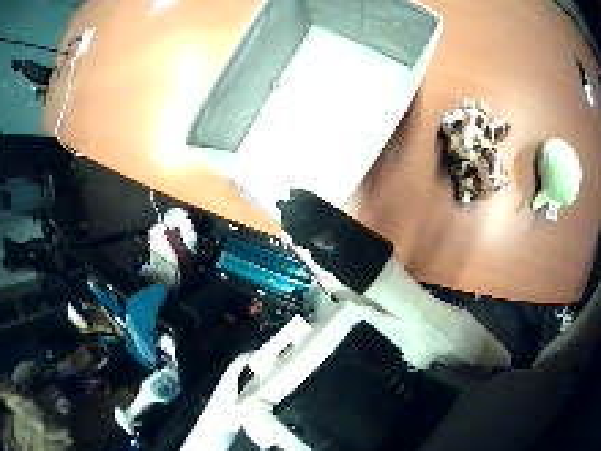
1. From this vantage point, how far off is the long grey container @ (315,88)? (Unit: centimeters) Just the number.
33.9
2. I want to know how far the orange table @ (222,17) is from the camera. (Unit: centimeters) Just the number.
32.5
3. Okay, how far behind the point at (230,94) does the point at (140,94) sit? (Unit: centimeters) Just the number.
15.9
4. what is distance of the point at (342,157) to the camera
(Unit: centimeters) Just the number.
36.0
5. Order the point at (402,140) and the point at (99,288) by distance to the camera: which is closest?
point at (402,140)
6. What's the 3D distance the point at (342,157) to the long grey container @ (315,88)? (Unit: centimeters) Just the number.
14.1
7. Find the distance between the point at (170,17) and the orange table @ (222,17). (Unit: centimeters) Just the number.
23.7
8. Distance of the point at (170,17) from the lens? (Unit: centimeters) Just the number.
34.0
